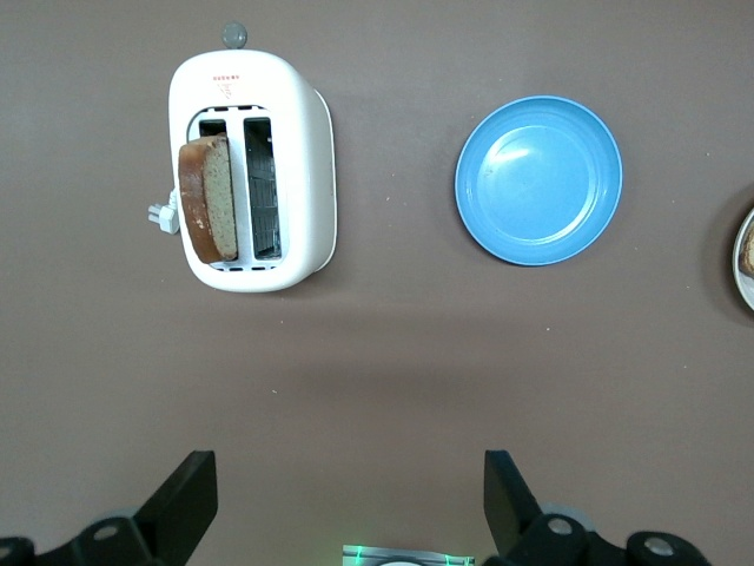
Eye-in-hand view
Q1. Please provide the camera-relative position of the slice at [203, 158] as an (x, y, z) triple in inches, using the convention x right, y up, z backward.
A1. [-5.4, 4.0, -13.9]

